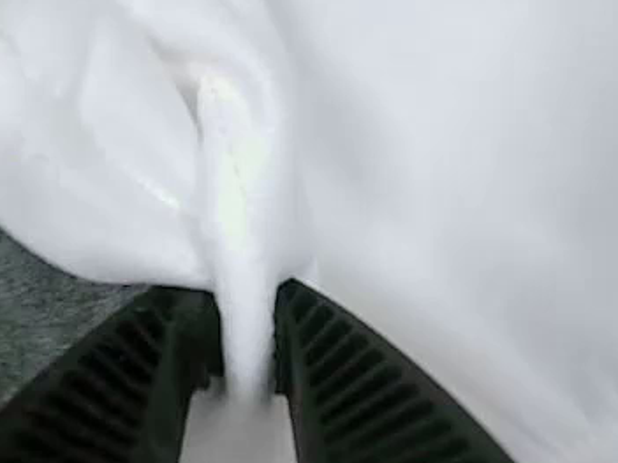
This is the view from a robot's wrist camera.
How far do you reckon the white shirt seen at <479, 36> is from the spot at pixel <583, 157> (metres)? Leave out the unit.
0.037
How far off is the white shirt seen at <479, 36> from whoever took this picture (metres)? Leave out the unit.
0.155
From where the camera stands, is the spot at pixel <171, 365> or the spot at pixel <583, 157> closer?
spot at pixel <171, 365>
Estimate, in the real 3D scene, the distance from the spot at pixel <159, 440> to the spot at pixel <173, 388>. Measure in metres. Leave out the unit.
0.010
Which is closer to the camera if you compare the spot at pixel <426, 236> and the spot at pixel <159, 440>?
spot at pixel <159, 440>
